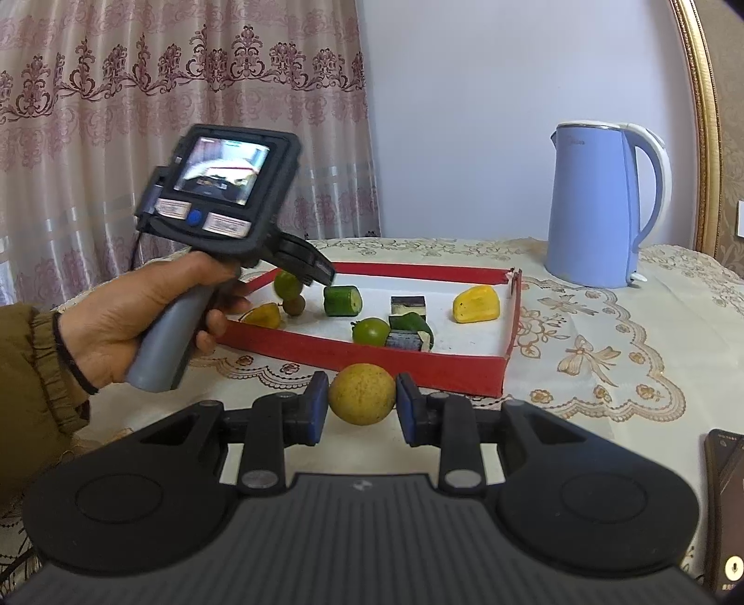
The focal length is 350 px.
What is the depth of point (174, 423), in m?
0.075
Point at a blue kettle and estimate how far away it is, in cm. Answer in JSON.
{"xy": [595, 236], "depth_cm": 39.1}
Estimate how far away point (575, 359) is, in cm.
25.8
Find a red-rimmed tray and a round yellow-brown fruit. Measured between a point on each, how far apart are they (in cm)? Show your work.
Red-rimmed tray: pixel (463, 364), depth ≈ 23.2 cm
Round yellow-brown fruit: pixel (362, 391), depth ≈ 12.4 cm
Offset across the image ≈ 7.2 cm
Depth offset = 23.2 − 12.4 = 10.8 cm
Straight-line distance = √(offset across the image² + depth offset²) = √(7.2² + 10.8²) = 13.0 cm
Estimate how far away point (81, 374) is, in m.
0.150
